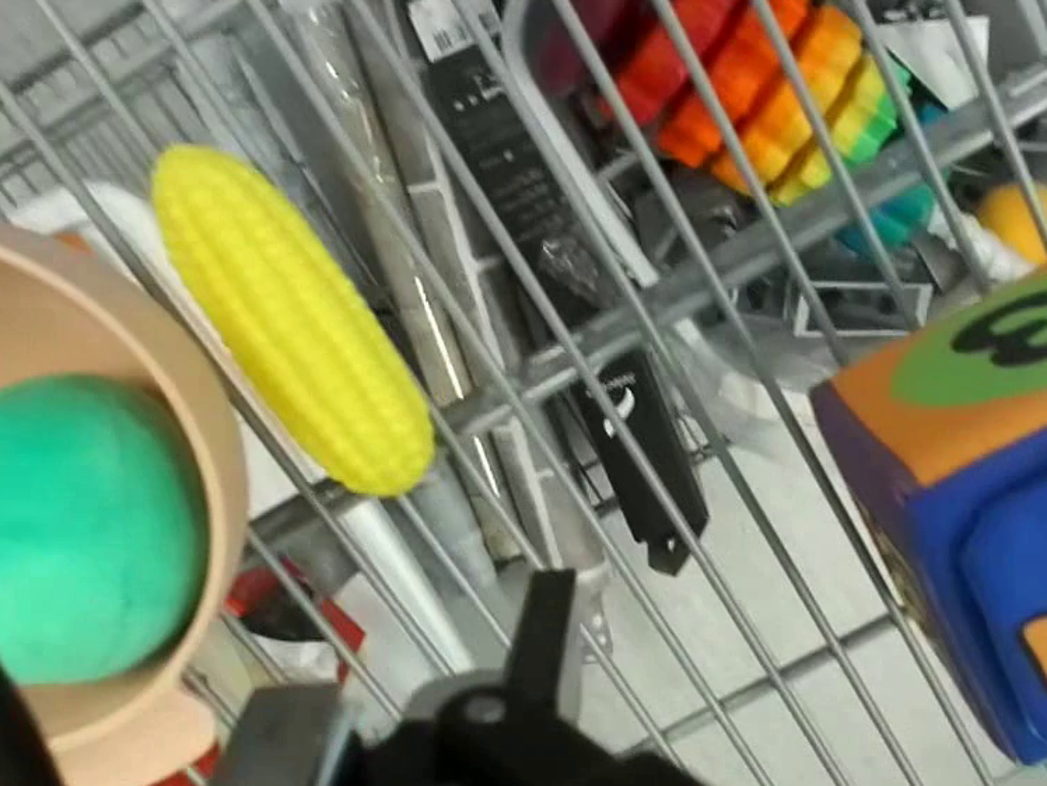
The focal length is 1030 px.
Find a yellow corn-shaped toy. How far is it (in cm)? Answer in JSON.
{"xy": [291, 320], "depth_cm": 23.0}
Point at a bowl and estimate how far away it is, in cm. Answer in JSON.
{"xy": [100, 310], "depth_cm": 19.9}
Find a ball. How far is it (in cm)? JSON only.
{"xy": [52, 527], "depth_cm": 20.6}
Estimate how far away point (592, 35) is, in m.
0.587
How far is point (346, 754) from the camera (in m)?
0.106
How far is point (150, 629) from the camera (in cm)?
22.1
